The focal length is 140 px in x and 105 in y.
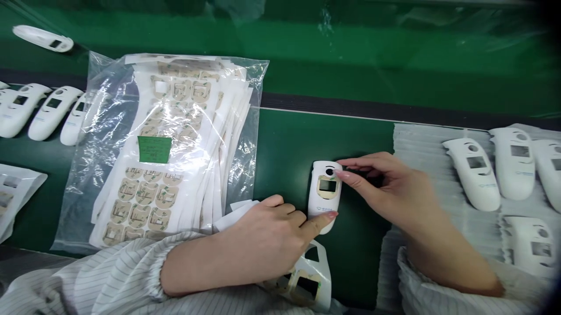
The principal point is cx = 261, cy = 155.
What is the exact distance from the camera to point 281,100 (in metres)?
0.22

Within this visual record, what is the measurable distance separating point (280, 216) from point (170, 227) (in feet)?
0.51

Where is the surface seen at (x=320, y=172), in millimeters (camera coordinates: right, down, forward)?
(86, 33, 198)

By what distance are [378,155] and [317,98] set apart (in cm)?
14.5

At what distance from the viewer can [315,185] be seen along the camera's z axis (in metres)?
0.20

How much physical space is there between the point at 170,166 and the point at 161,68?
195 mm

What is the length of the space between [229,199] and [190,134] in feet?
0.47

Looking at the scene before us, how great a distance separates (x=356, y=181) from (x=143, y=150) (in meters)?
0.29

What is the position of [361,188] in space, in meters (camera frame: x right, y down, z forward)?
(0.118, 0.052, 0.162)

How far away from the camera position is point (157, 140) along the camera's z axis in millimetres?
196

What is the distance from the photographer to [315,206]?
191 millimetres

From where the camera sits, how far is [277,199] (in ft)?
0.57

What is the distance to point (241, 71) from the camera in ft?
0.69

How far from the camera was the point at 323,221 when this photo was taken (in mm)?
169

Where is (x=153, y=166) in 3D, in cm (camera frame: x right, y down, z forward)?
(-15.7, 2.2, 19.9)

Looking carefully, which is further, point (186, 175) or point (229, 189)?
point (229, 189)

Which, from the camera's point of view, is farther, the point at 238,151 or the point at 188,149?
the point at 238,151

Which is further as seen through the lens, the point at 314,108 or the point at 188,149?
the point at 314,108

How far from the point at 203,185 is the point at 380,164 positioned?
23.5cm

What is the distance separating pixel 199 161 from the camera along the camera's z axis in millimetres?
198

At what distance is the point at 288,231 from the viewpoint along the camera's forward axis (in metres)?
0.13
